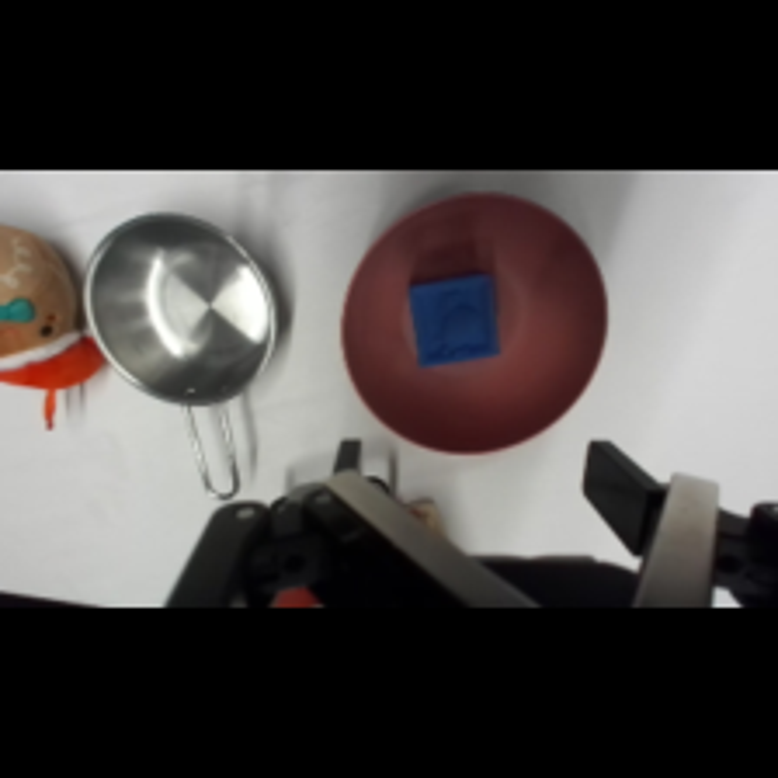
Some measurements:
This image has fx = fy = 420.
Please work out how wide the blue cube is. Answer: 56 mm
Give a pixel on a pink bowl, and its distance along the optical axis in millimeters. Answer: x=547, y=373, 314 mm
